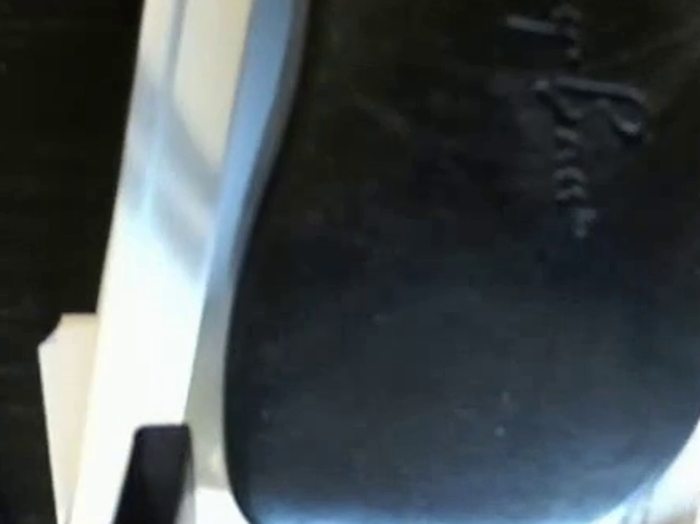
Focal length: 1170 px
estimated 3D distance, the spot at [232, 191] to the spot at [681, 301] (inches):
2.9
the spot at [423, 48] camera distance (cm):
14.5
